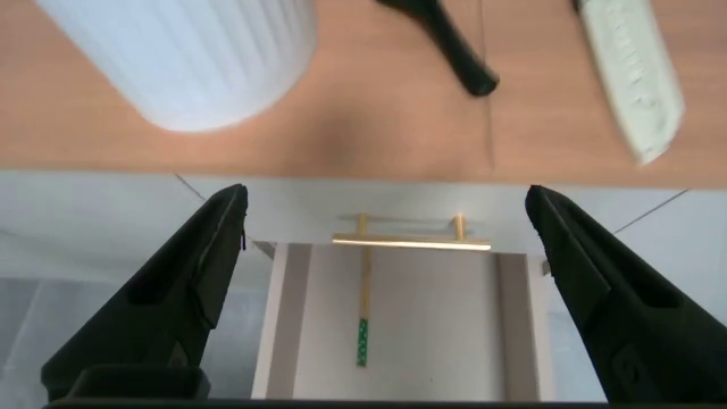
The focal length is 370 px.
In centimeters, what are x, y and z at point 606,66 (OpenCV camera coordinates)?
(18.4, -10.4, 27.8)

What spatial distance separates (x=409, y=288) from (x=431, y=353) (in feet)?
0.344

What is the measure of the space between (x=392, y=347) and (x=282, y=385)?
0.178 metres

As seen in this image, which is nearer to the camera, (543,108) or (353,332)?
(543,108)

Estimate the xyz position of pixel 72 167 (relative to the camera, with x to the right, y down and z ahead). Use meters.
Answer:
(-0.223, -0.029, 0.284)

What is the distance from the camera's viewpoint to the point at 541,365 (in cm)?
44.4

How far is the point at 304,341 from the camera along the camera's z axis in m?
0.591

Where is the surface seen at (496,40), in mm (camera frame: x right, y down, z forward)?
(112, -137, 307)

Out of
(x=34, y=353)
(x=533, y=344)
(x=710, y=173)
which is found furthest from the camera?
(x=34, y=353)

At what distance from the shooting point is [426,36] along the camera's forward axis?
298 mm

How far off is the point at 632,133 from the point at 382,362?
1.528ft

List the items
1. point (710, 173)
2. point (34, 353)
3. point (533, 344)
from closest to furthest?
1. point (710, 173)
2. point (533, 344)
3. point (34, 353)

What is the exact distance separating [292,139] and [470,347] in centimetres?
45.5

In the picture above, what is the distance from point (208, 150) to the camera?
0.921ft

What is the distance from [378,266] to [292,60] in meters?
0.417

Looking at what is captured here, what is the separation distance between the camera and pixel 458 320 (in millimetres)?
586

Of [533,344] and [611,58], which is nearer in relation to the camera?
[611,58]

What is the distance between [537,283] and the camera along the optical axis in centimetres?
48.4

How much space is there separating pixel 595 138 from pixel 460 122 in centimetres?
9.7

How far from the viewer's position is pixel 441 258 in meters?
0.608

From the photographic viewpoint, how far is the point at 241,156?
276 mm

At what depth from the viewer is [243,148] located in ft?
0.915

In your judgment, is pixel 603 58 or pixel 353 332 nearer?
pixel 603 58
